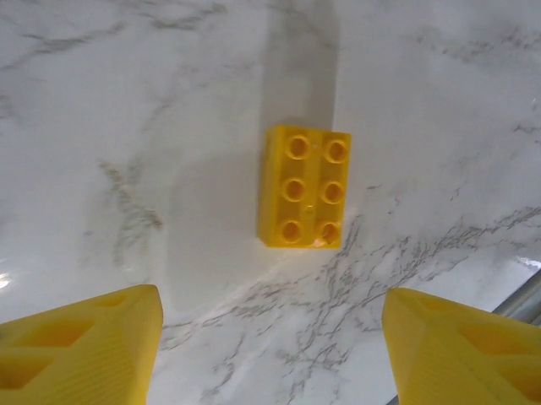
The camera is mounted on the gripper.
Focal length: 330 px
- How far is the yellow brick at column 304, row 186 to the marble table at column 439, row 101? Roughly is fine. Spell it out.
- nine centimetres
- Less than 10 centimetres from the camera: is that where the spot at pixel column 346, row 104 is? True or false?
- false
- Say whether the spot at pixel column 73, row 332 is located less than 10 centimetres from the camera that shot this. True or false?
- true
